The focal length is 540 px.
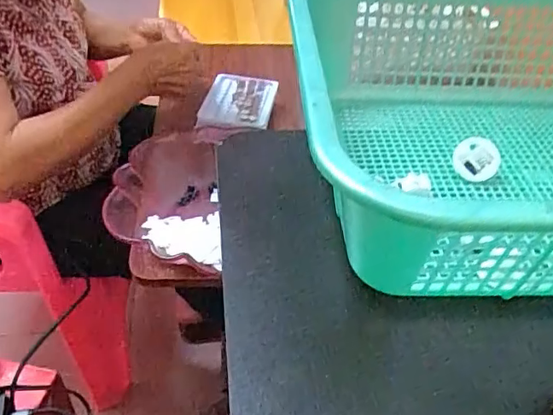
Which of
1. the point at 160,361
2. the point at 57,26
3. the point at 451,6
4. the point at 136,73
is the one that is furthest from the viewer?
the point at 160,361

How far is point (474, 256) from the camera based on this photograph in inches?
11.53

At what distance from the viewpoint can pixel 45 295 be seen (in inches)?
36.41

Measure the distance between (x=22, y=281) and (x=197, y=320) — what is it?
15.58 inches

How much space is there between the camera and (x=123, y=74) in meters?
0.740

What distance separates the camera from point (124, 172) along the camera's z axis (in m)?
0.660

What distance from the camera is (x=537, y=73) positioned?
1.616 feet

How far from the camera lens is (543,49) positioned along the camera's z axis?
47.9 centimetres

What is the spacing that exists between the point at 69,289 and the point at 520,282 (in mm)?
788

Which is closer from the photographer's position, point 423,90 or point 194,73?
point 423,90

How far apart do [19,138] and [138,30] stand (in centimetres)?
33.7

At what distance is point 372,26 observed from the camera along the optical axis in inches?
18.12

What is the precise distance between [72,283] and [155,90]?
37.1 centimetres

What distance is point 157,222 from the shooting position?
661 millimetres

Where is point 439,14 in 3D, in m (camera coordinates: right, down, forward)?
(0.137, -0.163, 0.460)

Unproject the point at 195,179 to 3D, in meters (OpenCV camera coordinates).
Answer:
(-0.107, -0.036, 0.715)

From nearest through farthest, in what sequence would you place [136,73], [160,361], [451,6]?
[451,6] → [136,73] → [160,361]

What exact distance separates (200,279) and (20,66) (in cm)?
40.6

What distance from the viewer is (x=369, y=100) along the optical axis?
0.494m

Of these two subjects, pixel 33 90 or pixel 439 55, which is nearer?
pixel 439 55

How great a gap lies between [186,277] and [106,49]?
0.558 meters

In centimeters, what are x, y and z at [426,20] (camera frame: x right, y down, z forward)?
(12.7, -15.8, 46.1)

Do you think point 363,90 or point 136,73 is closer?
point 363,90
